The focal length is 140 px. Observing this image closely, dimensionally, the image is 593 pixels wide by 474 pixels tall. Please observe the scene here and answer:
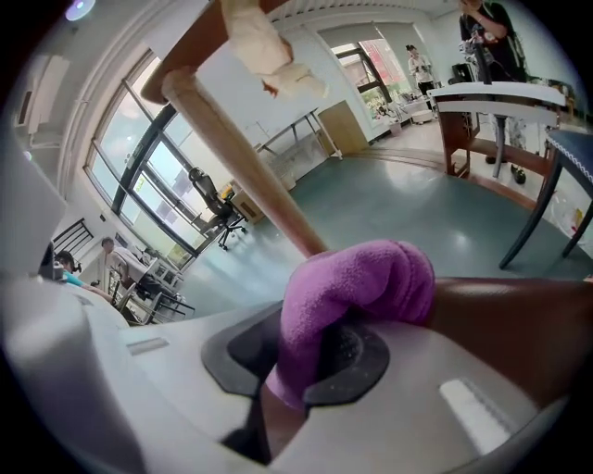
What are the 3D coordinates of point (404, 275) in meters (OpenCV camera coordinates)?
(0.062, 0.024, 0.070)

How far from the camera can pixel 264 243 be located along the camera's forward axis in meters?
1.341

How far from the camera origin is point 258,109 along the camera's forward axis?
5.571ft

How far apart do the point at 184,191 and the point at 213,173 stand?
0.789 meters

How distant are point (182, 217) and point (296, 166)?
2670 millimetres

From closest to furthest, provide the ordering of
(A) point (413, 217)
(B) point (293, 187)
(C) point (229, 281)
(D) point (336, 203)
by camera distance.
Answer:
(A) point (413, 217), (D) point (336, 203), (C) point (229, 281), (B) point (293, 187)

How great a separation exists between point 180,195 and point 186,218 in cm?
50.8

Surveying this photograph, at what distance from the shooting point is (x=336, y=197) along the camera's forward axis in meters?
1.107

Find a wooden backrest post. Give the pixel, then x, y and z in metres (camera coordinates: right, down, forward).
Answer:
(242,158), at (-0.041, -0.055, 0.089)

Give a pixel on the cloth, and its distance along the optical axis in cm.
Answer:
(357, 292), 6.3 cm

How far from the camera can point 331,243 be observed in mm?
783

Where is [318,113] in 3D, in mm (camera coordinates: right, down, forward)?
(308, -1976, 1834)

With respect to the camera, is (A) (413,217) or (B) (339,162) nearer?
(A) (413,217)

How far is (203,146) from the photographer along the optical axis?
79.56 inches

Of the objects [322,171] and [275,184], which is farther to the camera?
[322,171]

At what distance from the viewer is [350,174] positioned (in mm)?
1256

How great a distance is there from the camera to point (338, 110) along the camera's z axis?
1.840 metres

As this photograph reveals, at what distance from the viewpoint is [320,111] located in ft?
5.979

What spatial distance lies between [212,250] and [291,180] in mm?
1946

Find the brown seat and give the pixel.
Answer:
(519, 325)
